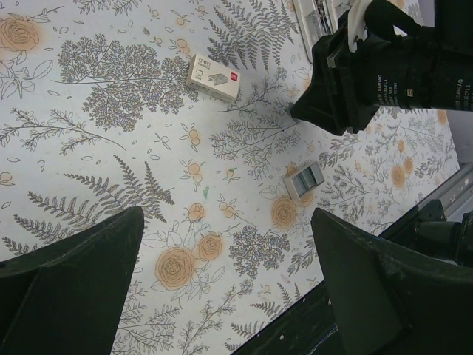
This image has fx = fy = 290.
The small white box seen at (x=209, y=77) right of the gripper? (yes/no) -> no
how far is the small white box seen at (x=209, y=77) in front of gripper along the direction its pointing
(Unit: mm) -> about 190 mm
